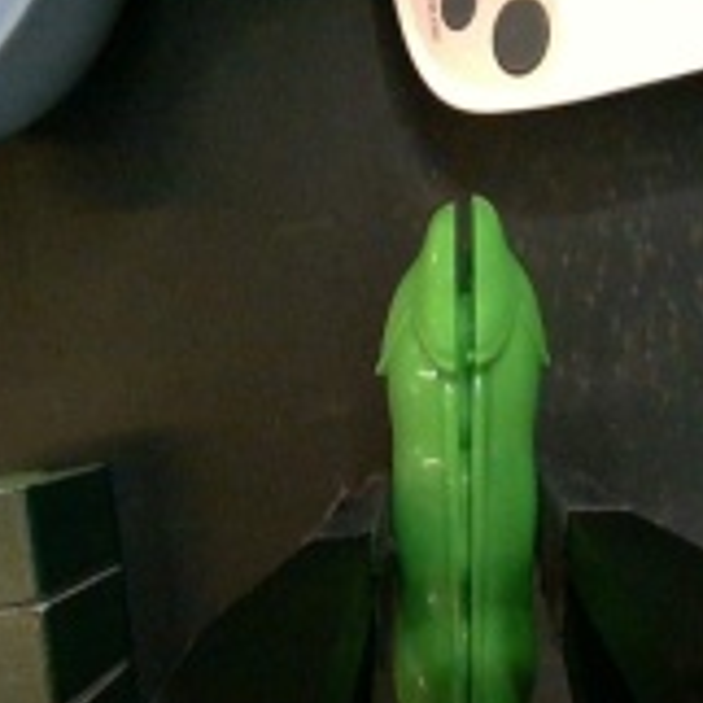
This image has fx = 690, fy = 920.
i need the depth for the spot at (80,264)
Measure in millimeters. 194 mm.
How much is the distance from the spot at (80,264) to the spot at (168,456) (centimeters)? 4.5 cm.
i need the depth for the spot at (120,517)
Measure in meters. 0.192 m.
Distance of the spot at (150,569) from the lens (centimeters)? 18.9 cm.
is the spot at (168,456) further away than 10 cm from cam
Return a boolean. True
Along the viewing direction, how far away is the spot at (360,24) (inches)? 7.1 in.
